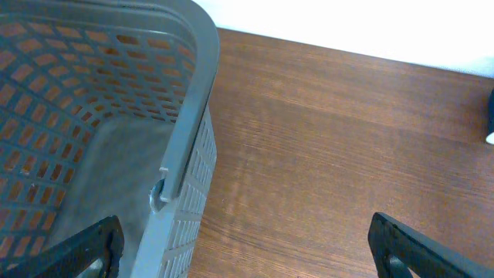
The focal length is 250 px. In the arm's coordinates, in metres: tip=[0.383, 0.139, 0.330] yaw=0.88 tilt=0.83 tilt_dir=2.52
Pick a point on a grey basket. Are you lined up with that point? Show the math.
Grey basket: at (109, 62)
Going straight down, the gripper lands at: (262, 235)
Gap right in the picture ≈ -0.188 m
Gap up in the picture ≈ 0.203 m
Picture right, in the arm's axes = (cos(yaw), sin(yaw)) = (cos(0.88), sin(0.88)) = (0.637, 0.771)
Picture up, in the arm's axes = (-sin(yaw), cos(yaw)) = (-0.771, 0.637)
Move = gap right × picture right + gap up × picture up = -0.188 × (0.637, 0.771) + 0.203 × (-0.771, 0.637) = (-0.276, -0.016) m
Goal = tip + move = (0.383, 0.139) + (-0.276, -0.016) = (0.107, 0.123) m
Distance to move = √((-0.276)² + (-0.016)²) = 0.276 m
Lined up (within 0.02 m)? 0.276 ≥ 0.02, so no
